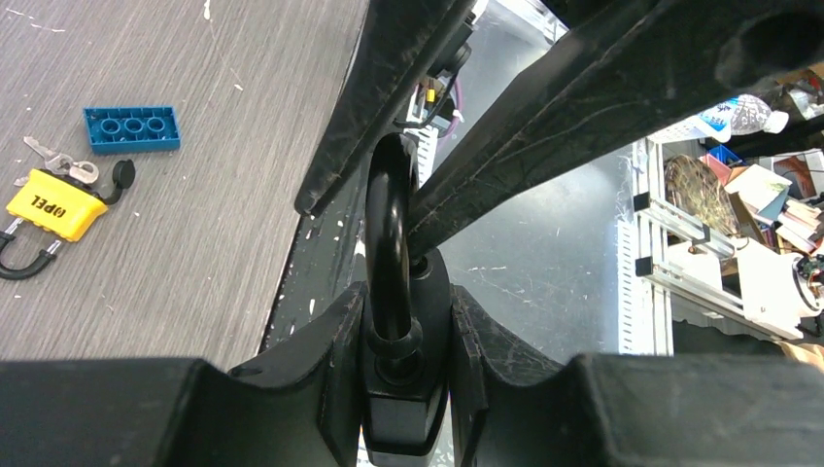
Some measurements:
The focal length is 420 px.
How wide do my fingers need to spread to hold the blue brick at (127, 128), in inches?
1.5 inches or so.
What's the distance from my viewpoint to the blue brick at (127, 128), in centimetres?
About 34.0 centimetres.
